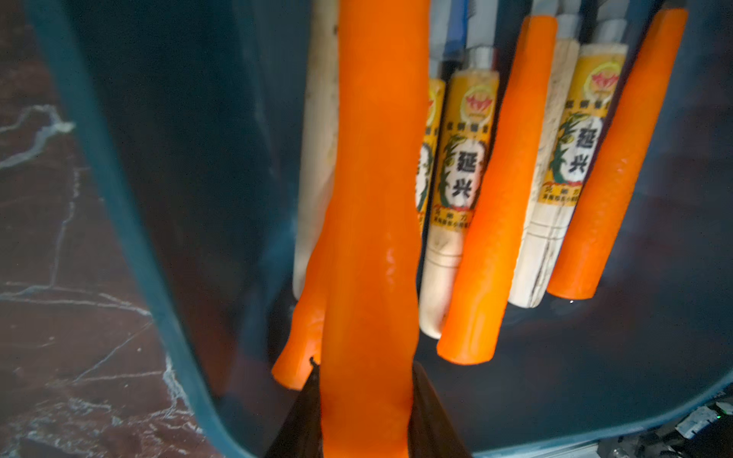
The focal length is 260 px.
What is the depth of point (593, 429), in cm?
12.7
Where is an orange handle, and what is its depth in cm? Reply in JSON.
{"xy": [467, 345], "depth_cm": 12.7}
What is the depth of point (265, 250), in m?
0.128
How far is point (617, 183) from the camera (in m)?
0.140
